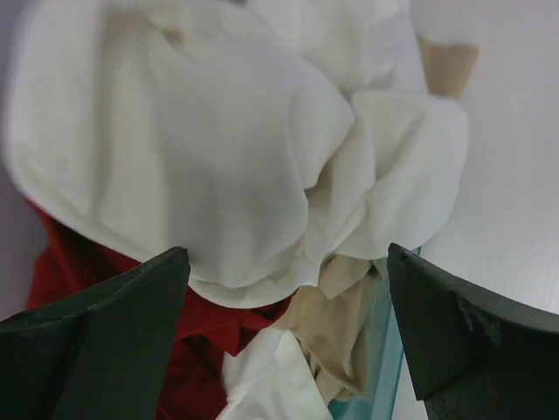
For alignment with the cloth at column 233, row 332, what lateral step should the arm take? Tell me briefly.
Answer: Probably 3.6 centimetres left.
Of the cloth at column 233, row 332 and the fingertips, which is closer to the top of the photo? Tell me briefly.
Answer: The fingertips are nearer the top of the photo than the cloth at column 233, row 332.
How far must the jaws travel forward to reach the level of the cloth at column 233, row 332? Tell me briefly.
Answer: 0.5 centimetres more.
